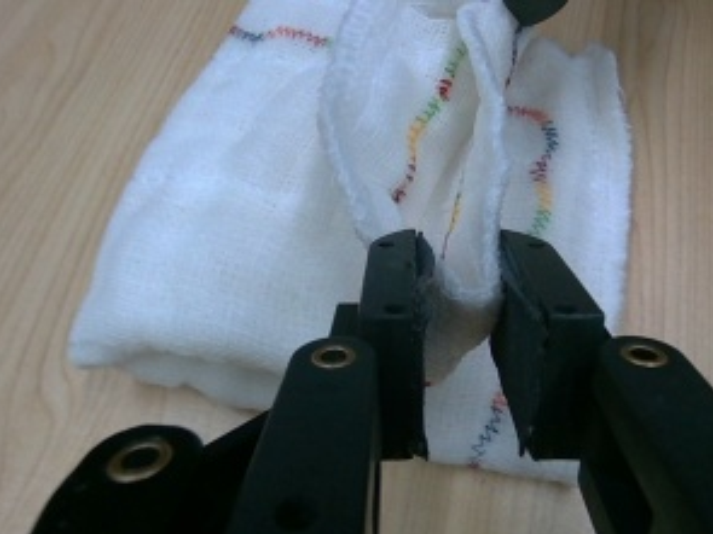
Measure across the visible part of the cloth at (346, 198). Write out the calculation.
True size ~ 13.7 cm
Endpoints: (151, 147), (621, 272)
Apparent size = sqrt((621 - 151)**2 + (272 - 147)**2) = 486 px
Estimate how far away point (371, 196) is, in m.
0.108
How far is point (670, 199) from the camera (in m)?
0.169
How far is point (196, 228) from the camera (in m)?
0.122
